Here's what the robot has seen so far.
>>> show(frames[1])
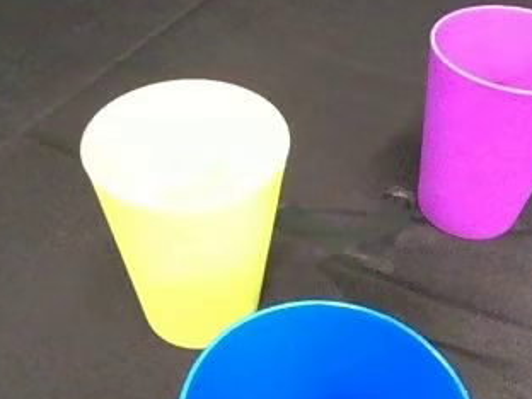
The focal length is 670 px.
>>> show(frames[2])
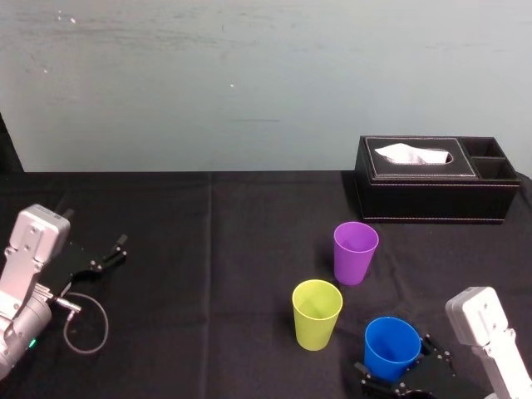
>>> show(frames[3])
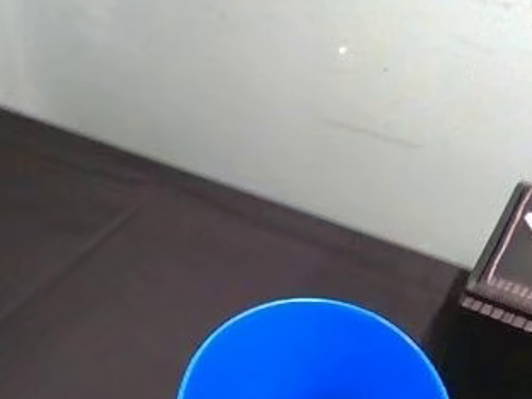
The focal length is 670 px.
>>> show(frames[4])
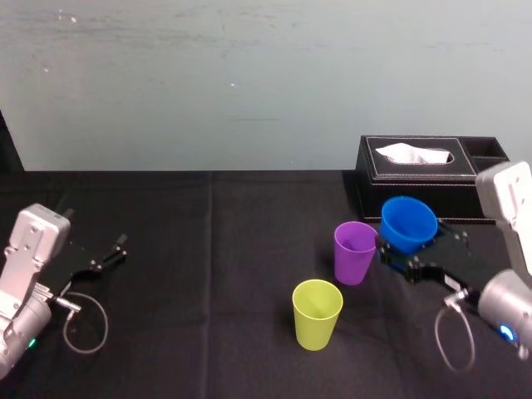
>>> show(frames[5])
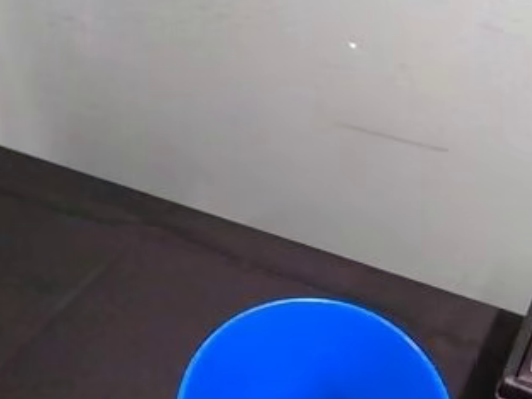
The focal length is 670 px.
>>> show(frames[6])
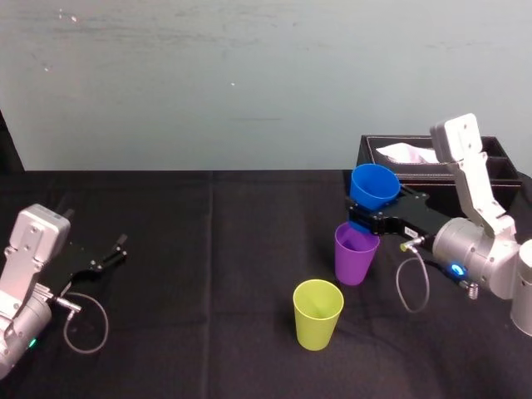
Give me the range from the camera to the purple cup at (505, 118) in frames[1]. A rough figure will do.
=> The camera is separated from the purple cup at (505, 118) in frames[1] by 24 centimeters.
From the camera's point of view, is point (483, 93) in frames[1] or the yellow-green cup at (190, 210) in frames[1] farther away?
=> Of the yellow-green cup at (190, 210) in frames[1] and point (483, 93) in frames[1], the one farther from the camera is point (483, 93) in frames[1].
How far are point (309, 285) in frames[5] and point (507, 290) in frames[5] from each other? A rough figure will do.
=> Taking depth into account, point (309, 285) in frames[5] and point (507, 290) in frames[5] are 37 centimeters apart.
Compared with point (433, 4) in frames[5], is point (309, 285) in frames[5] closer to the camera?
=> Yes.
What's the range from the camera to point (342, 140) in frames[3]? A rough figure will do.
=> Relative to the camera, point (342, 140) in frames[3] sits at a depth of 81 centimeters.
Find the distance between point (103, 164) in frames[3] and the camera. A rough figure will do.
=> In camera coordinates, point (103, 164) in frames[3] has a depth of 59 centimeters.
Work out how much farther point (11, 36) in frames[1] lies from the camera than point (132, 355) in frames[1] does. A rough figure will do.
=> Point (11, 36) in frames[1] is more remote from the camera than point (132, 355) in frames[1] by 17 centimeters.
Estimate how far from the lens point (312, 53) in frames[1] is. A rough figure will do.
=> From the look of it, point (312, 53) in frames[1] is 40 centimeters from the camera.
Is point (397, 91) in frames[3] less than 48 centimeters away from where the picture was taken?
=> No.
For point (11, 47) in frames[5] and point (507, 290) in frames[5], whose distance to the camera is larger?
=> As for point (11, 47) in frames[5] and point (507, 290) in frames[5], the farther away is point (11, 47) in frames[5].
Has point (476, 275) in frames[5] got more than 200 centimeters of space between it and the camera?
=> No.
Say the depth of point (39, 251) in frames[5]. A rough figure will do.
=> The camera's distance to point (39, 251) in frames[5] comes out to 47 centimeters.
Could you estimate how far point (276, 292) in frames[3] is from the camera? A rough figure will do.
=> Along the camera's viewing axis, point (276, 292) in frames[3] is 47 centimeters out.
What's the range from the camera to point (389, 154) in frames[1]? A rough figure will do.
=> The camera sees point (389, 154) in frames[1] at a depth of 33 centimeters.
